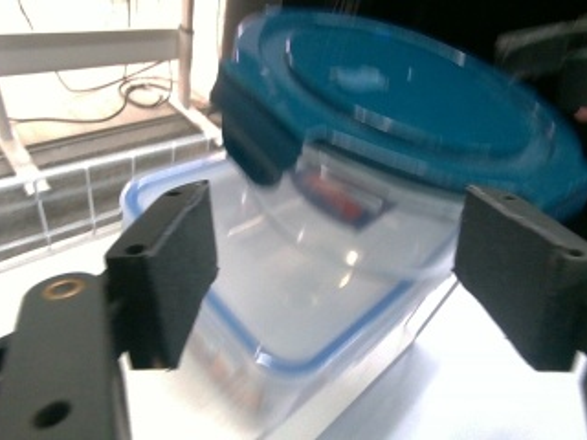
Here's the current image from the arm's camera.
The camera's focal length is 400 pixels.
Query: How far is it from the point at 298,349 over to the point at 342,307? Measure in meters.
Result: 0.028 meters
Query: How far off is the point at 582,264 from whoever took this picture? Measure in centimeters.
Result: 7.2 centimeters
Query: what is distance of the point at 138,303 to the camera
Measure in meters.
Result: 0.077 meters
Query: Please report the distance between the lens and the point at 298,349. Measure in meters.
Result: 0.142 meters
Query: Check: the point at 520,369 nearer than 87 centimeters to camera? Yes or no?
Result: yes
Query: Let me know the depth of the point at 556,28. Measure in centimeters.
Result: 22.5 centimeters
